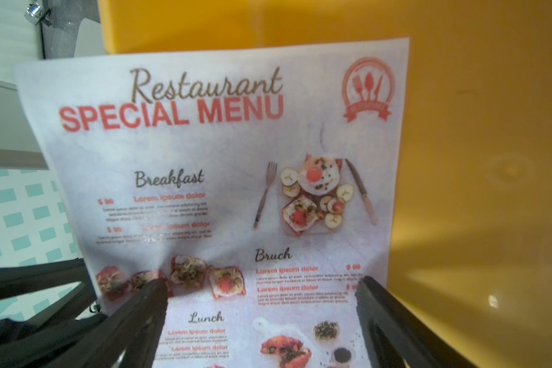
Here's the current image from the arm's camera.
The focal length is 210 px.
For a straight-on approach to the menu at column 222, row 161, what lateral and vertical repositioning does the gripper need first?
A: left by 2 cm, down by 5 cm
B: left by 2 cm, up by 5 cm
B
Along the approach vector, what's the offset from the TCP to the menu? A rough figure will do.
2 cm
